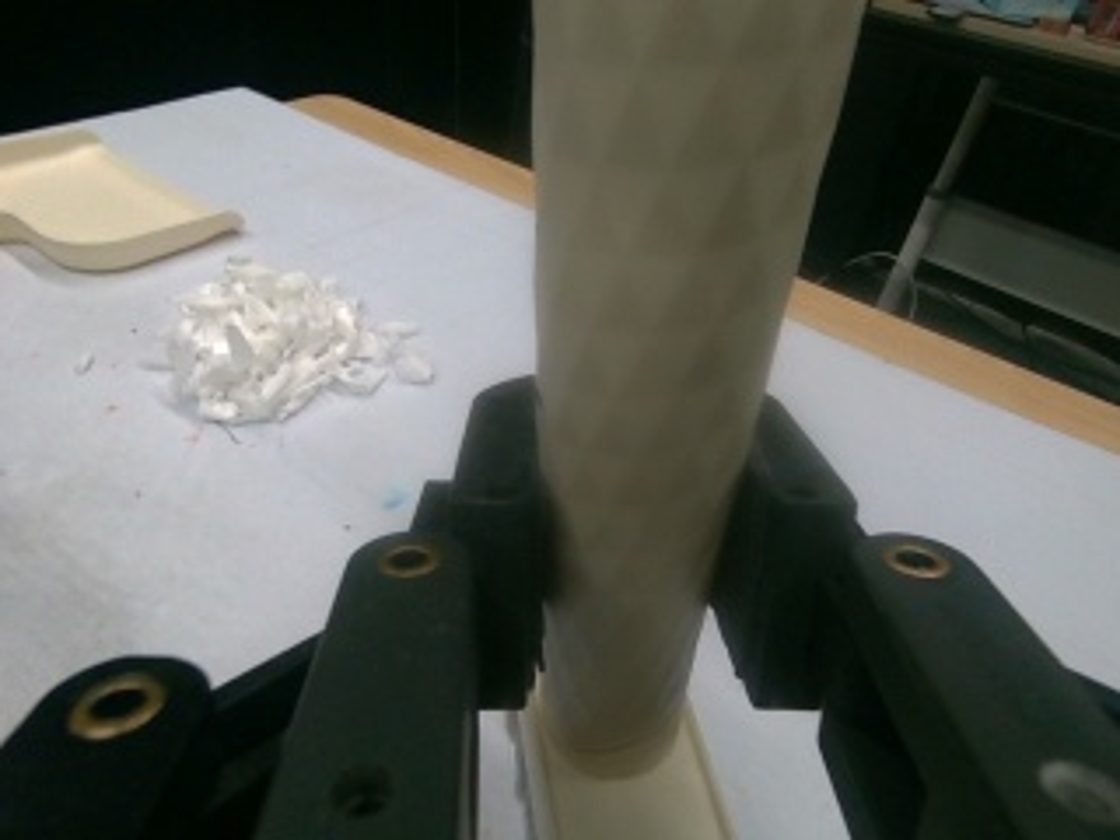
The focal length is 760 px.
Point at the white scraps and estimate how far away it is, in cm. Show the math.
Location: (274, 344)
Endpoints: (173, 326), (384, 379)
Apparent size = sqrt((384 - 173)^2 + (379 - 326)^2) = 218 px
Actual size: about 10.1 cm
Depth = focal length * actual size / apparent size = 760 * 10.1 / 218 = 35.2 cm
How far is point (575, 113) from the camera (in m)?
0.06
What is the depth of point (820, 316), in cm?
50.7
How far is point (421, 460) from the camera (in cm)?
33.2
